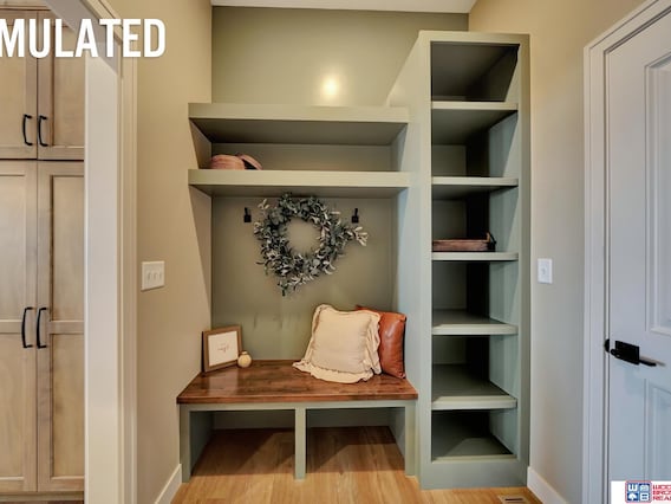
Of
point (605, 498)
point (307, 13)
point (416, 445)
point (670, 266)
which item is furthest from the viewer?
point (307, 13)

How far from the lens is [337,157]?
2433 mm

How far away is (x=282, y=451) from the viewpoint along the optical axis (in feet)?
6.96

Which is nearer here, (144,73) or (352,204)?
(144,73)

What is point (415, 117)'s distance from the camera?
6.21 ft

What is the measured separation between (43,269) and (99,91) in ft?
3.16

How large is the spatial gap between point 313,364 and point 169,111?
1.70m

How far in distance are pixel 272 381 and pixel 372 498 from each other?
811mm

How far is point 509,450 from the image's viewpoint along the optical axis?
1929 millimetres

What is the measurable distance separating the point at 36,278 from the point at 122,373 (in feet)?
2.67

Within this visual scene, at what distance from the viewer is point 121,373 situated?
1236 millimetres

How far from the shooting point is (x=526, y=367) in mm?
1844

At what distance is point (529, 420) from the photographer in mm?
1847

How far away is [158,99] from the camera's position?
4.99 ft

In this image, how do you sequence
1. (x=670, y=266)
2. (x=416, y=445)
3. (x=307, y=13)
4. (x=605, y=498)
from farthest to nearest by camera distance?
(x=307, y=13)
(x=416, y=445)
(x=605, y=498)
(x=670, y=266)

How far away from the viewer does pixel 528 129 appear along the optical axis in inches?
72.7

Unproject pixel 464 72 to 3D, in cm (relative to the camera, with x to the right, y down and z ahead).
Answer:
(83, -115, 216)

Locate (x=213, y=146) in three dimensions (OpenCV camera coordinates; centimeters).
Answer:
(-89, -76, 233)

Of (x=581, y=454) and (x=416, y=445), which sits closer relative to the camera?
(x=581, y=454)

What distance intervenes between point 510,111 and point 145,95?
1.87 meters

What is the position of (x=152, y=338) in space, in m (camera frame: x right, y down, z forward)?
(-0.84, 0.40, 1.47)

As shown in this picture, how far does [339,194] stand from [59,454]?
213 centimetres
